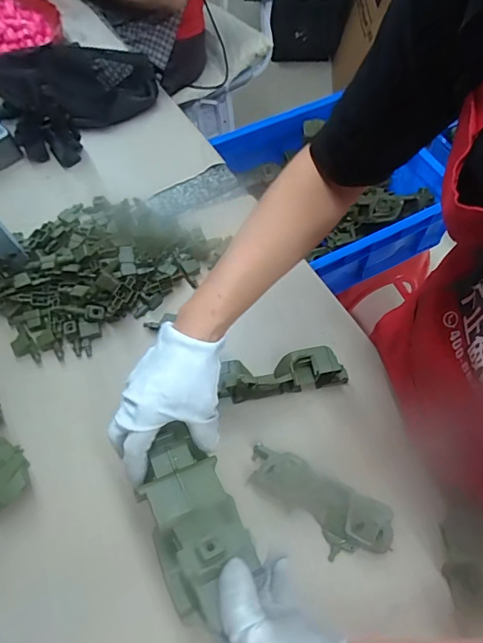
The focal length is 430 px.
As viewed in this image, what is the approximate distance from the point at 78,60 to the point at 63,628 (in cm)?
89.4

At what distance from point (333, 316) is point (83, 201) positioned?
1.647ft

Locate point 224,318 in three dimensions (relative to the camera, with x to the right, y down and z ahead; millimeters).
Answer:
(-13, 0, 383)

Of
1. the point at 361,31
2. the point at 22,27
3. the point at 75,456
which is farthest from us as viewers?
the point at 361,31

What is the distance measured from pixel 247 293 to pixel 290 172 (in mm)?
117

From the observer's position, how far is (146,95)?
0.85 m

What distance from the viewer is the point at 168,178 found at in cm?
84.5

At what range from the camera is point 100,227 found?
2.311 ft

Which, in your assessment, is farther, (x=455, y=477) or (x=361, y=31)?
(x=361, y=31)

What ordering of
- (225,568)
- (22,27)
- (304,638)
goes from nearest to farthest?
(304,638), (225,568), (22,27)

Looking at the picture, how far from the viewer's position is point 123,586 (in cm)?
51.1

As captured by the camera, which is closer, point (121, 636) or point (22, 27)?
point (121, 636)

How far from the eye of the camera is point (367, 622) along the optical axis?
44.1cm

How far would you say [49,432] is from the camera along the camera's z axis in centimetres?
56.9

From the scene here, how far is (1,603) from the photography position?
47.5cm

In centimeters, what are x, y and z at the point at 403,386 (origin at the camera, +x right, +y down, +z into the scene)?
(22.6, 9.2, 56.6)

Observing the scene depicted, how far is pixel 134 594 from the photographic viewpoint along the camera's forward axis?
50.5cm

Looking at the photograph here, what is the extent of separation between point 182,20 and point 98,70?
0.38 meters

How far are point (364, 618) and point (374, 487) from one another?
0.488ft

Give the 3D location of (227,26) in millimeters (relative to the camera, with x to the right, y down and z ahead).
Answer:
(-30, -876, 1391)

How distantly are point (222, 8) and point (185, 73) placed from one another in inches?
14.44

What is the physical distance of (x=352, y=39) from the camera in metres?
1.72

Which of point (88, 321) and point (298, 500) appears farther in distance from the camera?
point (88, 321)
